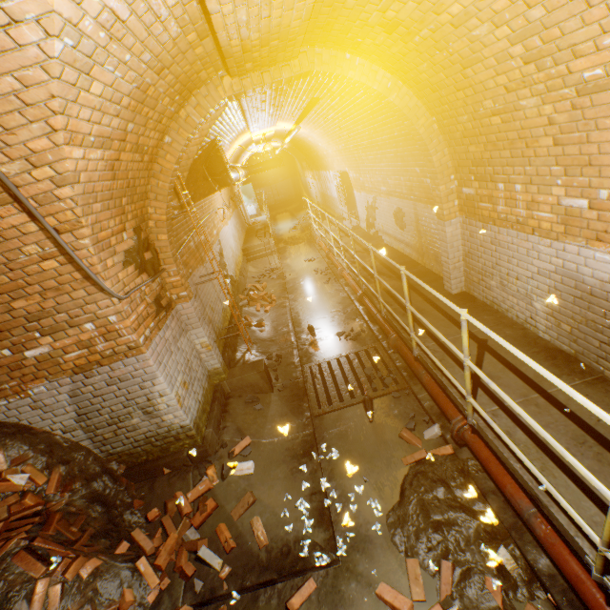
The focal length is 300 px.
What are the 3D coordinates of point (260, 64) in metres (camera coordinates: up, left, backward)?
(2.66, 0.49, -3.37)

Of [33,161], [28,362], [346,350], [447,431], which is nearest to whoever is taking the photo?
[33,161]

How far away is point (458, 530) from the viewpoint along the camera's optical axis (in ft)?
9.94

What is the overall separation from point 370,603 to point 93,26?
4.76 metres

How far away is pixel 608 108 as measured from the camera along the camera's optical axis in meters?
2.16

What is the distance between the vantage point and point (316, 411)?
5.02m

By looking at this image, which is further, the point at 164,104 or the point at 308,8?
the point at 164,104

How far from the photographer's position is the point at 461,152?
397cm

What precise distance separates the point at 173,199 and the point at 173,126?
194 centimetres

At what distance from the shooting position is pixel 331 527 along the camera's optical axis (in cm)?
336

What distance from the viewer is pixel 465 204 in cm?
439

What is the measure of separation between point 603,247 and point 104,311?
15.6 feet

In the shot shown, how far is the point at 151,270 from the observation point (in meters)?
4.03

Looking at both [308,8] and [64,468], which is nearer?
[308,8]

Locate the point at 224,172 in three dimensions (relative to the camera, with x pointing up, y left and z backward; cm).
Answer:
(311, 190, -720)

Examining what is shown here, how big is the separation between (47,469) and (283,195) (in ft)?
84.4

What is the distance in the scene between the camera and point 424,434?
4.16 m

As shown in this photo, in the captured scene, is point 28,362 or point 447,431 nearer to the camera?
point 28,362

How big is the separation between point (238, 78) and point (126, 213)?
2.06 metres

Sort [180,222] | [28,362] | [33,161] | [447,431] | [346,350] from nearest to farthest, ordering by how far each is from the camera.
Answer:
1. [33,161]
2. [28,362]
3. [447,431]
4. [180,222]
5. [346,350]

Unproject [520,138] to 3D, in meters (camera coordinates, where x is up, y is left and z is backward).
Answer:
(1.64, -2.13, -3.01)

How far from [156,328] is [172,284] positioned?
0.90 meters

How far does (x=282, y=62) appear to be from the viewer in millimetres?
3539
